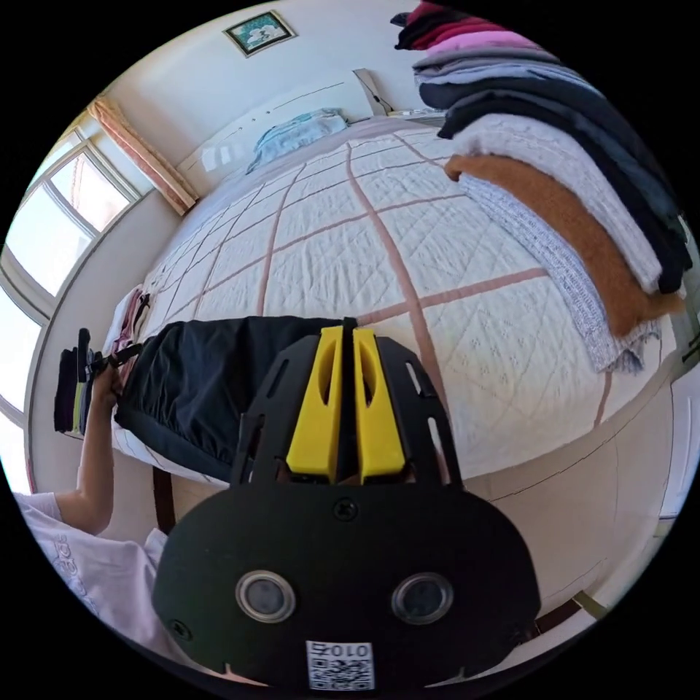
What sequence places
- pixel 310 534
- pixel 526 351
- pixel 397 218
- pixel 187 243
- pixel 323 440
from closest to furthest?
pixel 310 534 → pixel 323 440 → pixel 526 351 → pixel 397 218 → pixel 187 243

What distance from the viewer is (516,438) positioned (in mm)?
135

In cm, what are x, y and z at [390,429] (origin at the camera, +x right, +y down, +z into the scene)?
(1.4, 2.6, 7.0)

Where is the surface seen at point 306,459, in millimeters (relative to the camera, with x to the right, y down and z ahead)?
(-15, 33, 61)

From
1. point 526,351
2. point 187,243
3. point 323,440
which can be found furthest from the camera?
point 187,243

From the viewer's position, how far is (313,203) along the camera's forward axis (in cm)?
34.7

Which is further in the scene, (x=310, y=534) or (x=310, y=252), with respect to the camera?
(x=310, y=252)

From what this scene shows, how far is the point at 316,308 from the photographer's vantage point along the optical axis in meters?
0.218

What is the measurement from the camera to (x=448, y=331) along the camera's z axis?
164mm

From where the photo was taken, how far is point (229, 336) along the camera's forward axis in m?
0.209

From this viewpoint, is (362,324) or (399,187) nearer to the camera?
(362,324)

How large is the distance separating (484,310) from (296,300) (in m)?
0.202

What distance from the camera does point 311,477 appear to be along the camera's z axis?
0.060 m

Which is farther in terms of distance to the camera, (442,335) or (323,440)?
(442,335)

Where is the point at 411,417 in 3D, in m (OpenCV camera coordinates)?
(0.023, 0.022, 0.073)

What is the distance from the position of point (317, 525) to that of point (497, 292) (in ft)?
0.700

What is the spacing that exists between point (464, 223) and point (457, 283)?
0.112 meters

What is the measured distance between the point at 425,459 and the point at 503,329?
0.485 ft

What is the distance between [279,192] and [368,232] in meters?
0.465

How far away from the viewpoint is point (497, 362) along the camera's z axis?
0.142 metres

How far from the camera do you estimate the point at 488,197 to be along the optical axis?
17.8 cm

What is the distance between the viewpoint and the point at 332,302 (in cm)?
21.4
